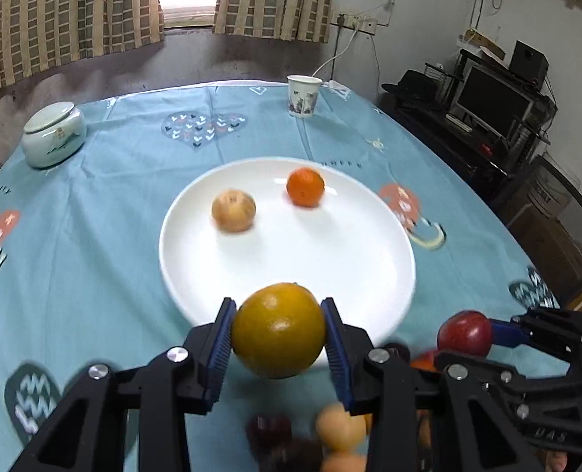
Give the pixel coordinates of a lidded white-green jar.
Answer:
(53, 135)

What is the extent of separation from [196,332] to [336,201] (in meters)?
0.274

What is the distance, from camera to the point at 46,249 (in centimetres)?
22.2

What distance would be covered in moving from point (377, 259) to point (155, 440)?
0.276m

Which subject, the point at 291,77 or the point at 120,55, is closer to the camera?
the point at 291,77

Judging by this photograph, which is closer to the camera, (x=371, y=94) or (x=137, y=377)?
(x=137, y=377)

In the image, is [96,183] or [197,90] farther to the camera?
[197,90]

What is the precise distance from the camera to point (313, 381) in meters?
0.198

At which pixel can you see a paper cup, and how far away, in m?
(304, 96), 0.494 m

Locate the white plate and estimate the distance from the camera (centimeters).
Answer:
(366, 264), 28.4 centimeters

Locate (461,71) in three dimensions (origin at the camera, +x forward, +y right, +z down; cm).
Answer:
(110.5, 99.1, -93.0)

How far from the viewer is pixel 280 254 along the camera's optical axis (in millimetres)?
276

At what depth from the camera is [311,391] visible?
0.628ft

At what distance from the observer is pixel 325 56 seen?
1.044m

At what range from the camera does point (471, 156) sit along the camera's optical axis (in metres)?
0.895

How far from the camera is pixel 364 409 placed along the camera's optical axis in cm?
6.7

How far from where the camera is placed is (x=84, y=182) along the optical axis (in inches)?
11.95

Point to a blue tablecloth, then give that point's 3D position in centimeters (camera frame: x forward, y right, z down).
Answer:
(101, 202), at (28.5, -24.3, -4.3)

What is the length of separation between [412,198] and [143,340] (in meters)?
0.393

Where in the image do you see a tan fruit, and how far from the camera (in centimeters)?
(233,211), 26.4 centimeters

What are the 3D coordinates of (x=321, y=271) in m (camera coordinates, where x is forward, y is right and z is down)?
(0.270, 0.031, 0.035)

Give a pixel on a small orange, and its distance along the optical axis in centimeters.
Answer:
(305,187), 30.4 centimeters

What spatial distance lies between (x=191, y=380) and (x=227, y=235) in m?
0.219
